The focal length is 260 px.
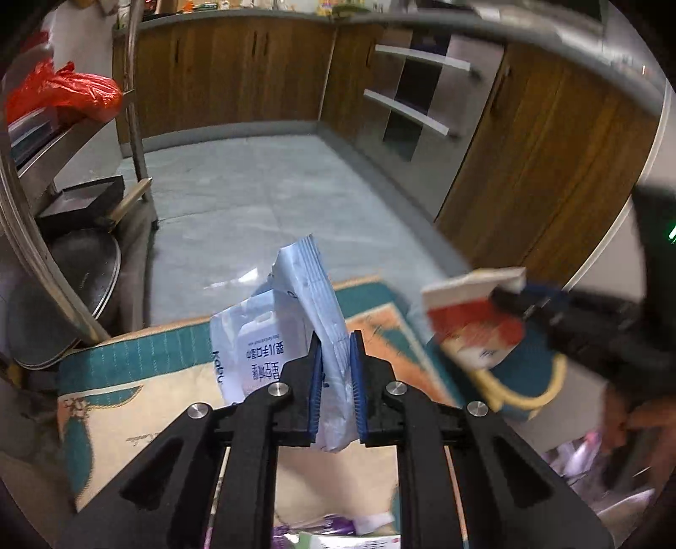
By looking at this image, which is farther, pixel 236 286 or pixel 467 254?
pixel 467 254

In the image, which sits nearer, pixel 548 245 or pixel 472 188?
pixel 548 245

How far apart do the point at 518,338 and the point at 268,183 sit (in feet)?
3.297

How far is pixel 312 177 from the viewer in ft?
3.487

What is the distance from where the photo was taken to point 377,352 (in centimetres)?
30.9

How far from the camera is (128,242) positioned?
49.4 centimetres

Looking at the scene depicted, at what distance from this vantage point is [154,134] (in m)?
1.007

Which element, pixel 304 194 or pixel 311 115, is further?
pixel 311 115

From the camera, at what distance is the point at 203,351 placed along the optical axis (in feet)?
0.873

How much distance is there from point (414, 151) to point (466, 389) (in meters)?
0.756

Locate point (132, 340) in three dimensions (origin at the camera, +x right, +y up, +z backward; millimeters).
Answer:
(-250, -77, -242)

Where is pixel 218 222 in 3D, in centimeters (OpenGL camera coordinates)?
(-37.6, 17.7, -76.7)

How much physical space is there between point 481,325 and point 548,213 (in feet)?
1.529

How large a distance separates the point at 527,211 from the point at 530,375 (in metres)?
0.367

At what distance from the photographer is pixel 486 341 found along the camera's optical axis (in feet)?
0.600

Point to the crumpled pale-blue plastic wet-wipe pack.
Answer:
(295, 333)

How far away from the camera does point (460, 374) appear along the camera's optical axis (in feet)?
1.007

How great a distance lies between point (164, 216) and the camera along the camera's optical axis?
743 millimetres
